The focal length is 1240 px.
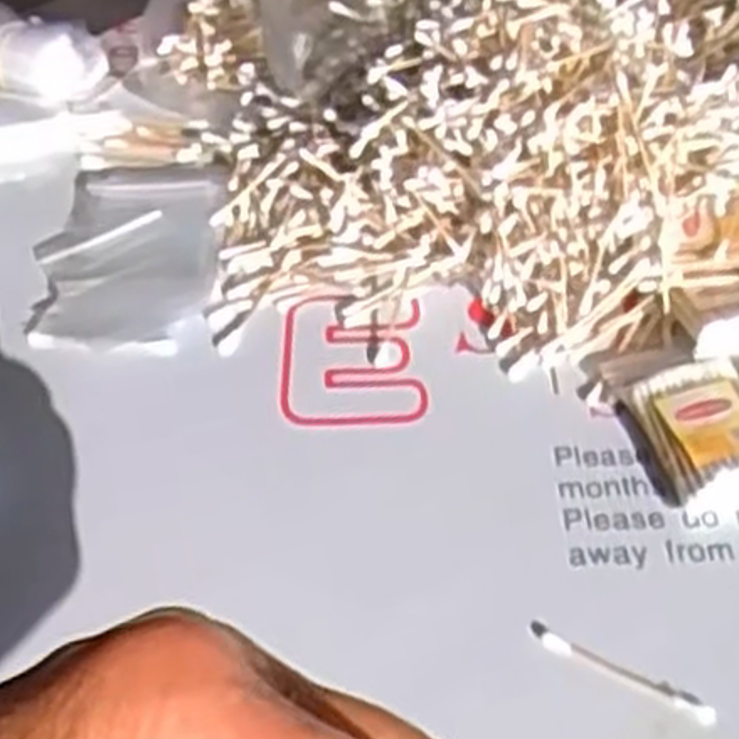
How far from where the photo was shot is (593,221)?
617 millimetres

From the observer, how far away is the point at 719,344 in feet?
1.917

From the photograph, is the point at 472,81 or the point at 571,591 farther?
the point at 472,81

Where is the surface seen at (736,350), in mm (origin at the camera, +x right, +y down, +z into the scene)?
(177, -9, 586)

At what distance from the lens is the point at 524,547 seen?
53.3 cm

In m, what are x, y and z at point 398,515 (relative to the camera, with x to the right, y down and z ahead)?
(0.013, 0.065, 0.554)

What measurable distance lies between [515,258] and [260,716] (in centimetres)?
46.5

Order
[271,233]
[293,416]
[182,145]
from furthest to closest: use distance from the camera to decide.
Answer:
[182,145]
[271,233]
[293,416]

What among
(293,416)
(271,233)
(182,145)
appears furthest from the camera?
(182,145)

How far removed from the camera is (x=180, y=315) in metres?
0.634

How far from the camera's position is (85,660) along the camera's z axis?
0.598 ft

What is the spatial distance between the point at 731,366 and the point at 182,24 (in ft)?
1.372

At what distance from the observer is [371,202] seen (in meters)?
0.656

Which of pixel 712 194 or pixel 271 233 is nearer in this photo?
pixel 712 194

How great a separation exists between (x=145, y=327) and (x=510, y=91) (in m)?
0.216

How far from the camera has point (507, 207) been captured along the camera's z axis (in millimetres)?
620

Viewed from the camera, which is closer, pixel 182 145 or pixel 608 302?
pixel 608 302

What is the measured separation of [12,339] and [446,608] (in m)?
0.267

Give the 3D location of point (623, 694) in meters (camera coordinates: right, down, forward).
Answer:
(0.100, 0.127, 0.481)

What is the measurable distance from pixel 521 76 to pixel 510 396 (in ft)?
0.517

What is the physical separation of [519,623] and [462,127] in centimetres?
25.2

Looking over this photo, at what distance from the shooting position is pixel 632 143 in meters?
0.605

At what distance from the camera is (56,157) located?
745 mm
